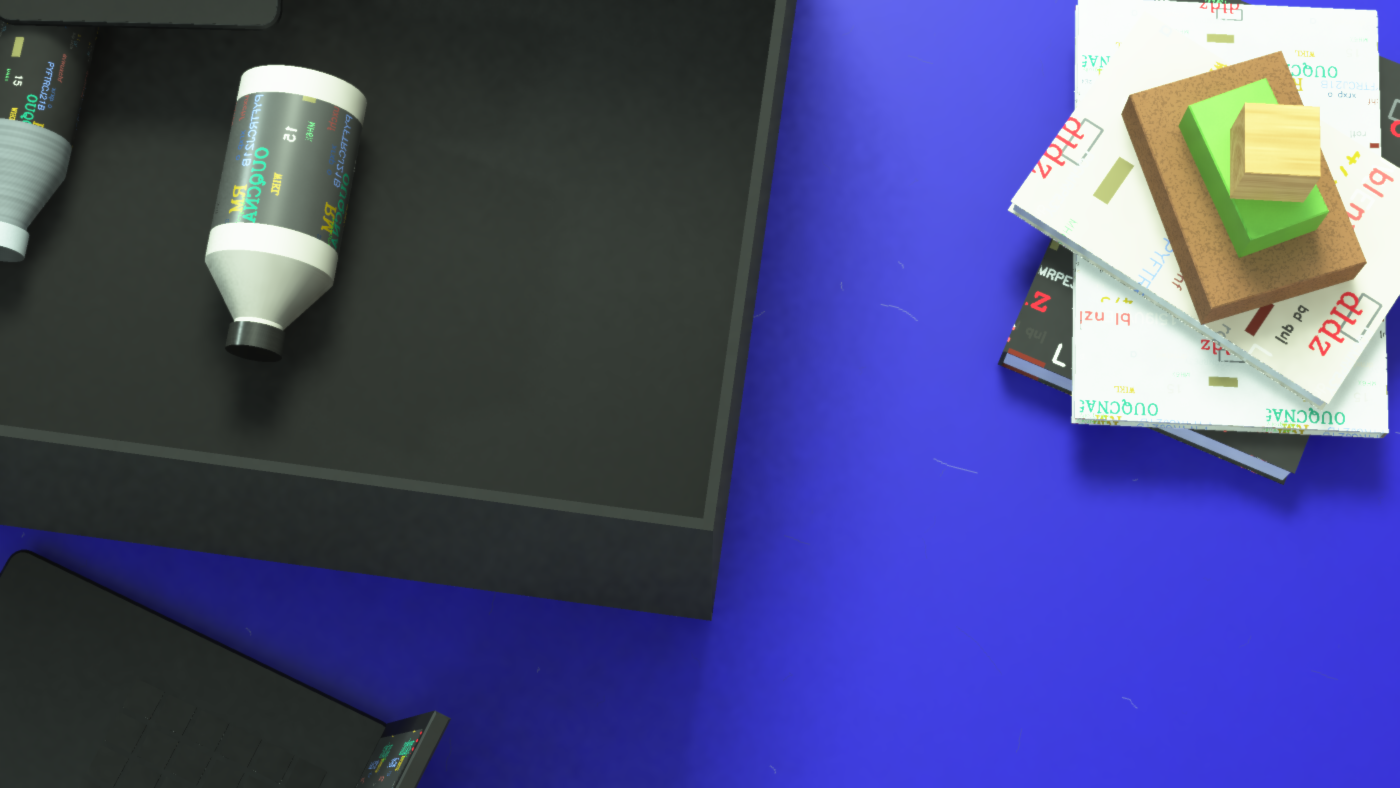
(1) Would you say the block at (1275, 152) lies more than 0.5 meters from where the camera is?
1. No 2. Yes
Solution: 2.
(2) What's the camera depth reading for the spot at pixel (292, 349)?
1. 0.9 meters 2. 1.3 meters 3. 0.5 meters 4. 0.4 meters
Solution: 2.
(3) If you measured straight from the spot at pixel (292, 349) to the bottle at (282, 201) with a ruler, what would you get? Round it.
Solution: 0.1 meters
